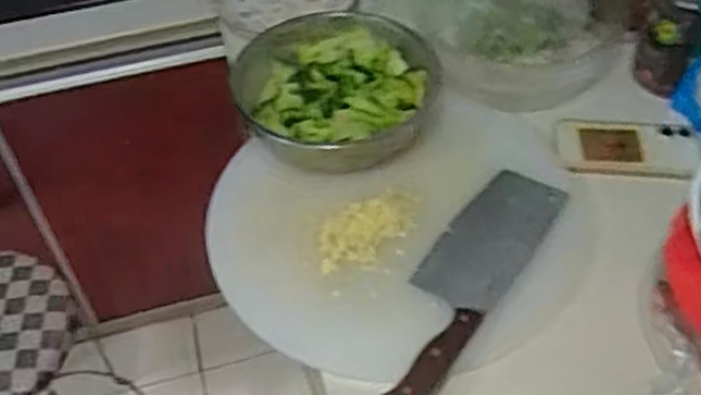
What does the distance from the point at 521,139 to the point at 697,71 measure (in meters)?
0.191

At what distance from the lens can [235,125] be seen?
1.215m

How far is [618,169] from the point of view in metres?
0.791

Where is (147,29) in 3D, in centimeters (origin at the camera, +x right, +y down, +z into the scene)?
(-26.7, -22.0, 100.9)

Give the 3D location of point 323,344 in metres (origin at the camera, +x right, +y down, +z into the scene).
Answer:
(-0.024, 0.128, 0.678)

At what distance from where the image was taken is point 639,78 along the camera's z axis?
873 millimetres

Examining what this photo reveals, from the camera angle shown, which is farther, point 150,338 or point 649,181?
point 150,338

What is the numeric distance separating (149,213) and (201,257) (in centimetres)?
12.3

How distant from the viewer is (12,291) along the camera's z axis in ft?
3.642

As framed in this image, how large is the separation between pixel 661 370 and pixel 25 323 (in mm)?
827

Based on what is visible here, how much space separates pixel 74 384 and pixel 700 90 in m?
1.194

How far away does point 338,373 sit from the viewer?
2.164 ft

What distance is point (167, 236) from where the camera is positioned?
4.470ft

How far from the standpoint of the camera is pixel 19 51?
3.218 feet

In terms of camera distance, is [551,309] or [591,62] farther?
[591,62]

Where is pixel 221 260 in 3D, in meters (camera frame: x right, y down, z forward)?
(-0.123, 0.060, 0.737)

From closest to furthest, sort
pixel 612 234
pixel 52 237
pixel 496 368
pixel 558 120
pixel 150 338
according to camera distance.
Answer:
pixel 496 368 < pixel 612 234 < pixel 558 120 < pixel 52 237 < pixel 150 338

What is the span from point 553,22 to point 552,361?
0.416 meters

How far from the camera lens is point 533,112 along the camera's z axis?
2.793 ft

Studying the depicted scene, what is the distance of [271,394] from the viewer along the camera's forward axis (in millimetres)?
1448

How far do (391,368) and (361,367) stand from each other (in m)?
0.026

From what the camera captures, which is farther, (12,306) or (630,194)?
(12,306)

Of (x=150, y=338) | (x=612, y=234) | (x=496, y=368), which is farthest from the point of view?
(x=150, y=338)
